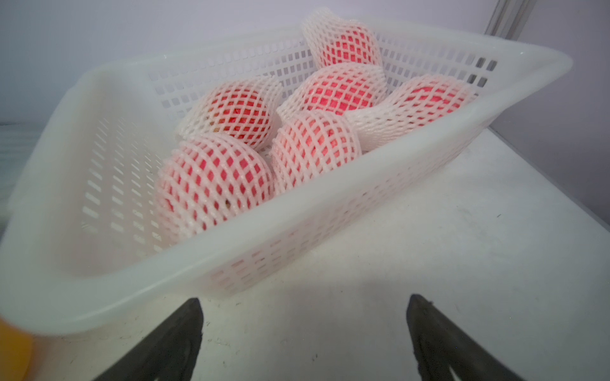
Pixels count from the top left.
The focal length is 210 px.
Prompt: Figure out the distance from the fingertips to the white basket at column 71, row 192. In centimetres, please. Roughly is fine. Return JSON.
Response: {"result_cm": 12}

